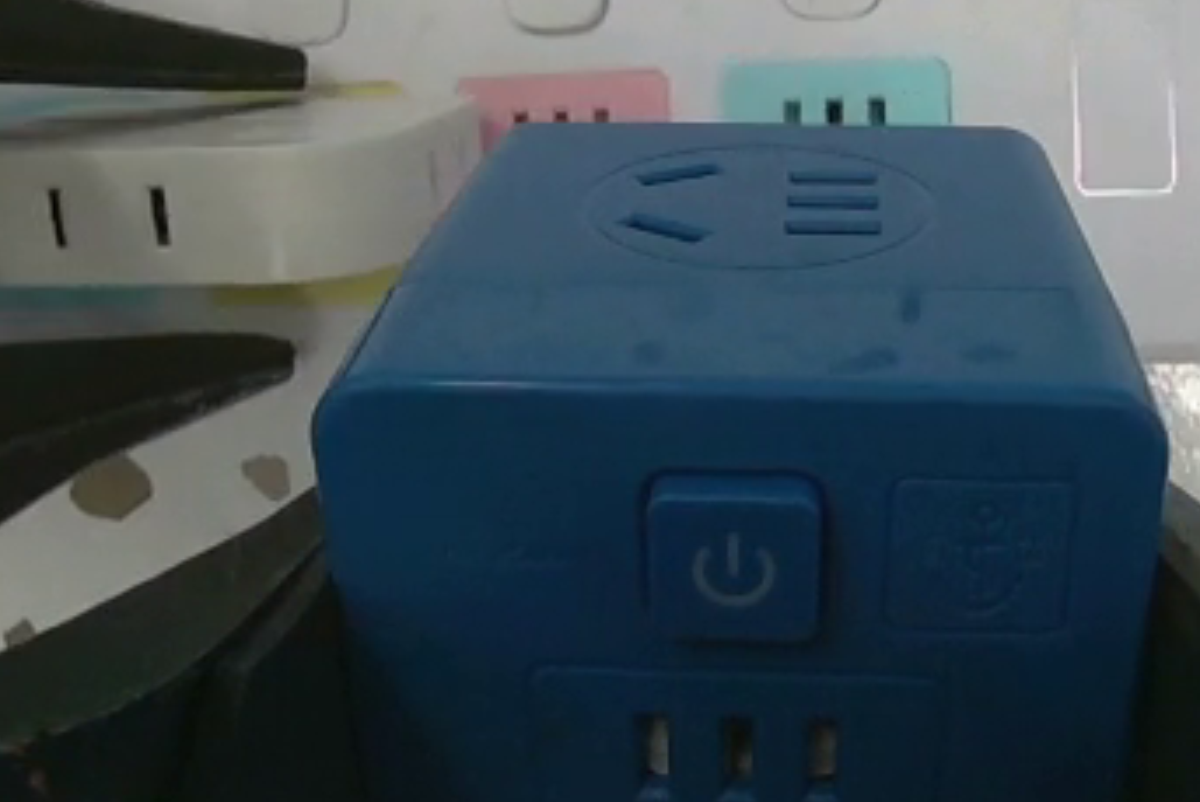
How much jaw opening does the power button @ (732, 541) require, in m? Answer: 0.012 metres.
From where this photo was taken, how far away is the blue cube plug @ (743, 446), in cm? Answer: 9.2 centimetres.
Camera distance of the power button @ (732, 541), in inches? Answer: 3.6 inches.
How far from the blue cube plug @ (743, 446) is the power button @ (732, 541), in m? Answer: 0.006 metres.
